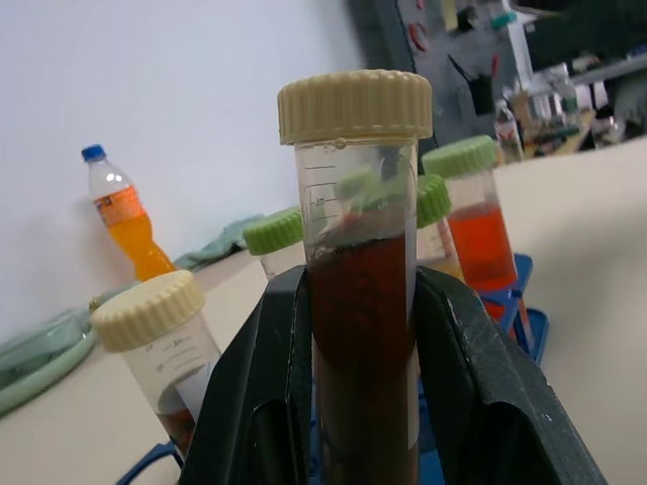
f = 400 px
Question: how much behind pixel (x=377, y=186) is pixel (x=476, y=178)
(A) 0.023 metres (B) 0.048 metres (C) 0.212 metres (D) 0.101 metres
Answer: (D)

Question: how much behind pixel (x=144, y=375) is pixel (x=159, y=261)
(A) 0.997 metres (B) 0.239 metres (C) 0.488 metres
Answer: (C)

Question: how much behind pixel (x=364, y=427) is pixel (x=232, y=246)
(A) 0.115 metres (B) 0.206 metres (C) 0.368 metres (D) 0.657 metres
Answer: (D)

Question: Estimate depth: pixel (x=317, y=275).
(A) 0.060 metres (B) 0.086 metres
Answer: (B)

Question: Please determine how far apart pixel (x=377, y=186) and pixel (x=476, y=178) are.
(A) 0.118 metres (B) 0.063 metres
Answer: (A)

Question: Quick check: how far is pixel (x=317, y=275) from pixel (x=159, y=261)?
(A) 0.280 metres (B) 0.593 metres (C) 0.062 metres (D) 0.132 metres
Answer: (B)

